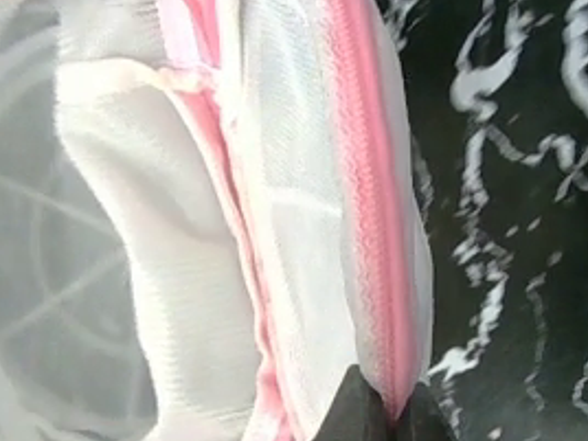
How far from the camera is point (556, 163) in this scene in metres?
0.296

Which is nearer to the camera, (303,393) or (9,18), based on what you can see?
(303,393)

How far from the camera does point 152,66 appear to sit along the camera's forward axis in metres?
0.239

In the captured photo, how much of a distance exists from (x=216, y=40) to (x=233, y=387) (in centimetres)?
9.1

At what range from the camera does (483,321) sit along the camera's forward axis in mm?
306

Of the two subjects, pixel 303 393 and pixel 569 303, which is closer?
pixel 303 393

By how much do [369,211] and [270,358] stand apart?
0.112m

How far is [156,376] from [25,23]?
0.319ft

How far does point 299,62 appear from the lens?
0.199 meters

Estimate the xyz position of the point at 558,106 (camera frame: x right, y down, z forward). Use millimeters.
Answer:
(93, -40, 296)

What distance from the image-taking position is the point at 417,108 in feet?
1.035

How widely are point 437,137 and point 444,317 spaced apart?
66 millimetres

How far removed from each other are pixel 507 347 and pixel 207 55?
15.1 centimetres

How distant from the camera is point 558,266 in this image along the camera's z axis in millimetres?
296

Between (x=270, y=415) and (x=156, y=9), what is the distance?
10.9 cm

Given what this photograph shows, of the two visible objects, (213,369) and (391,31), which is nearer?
(213,369)

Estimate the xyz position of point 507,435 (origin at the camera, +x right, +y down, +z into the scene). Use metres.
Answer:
(0.078, 0.078, 0.302)

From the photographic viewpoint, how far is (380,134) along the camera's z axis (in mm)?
120

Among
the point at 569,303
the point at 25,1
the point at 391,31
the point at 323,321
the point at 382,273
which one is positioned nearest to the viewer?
the point at 382,273

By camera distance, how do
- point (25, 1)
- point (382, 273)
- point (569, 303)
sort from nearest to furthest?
point (382, 273) < point (25, 1) < point (569, 303)

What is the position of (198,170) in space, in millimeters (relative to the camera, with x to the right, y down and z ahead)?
(-25, -13, 241)

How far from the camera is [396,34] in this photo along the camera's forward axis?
319mm

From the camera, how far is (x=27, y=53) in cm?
23.6
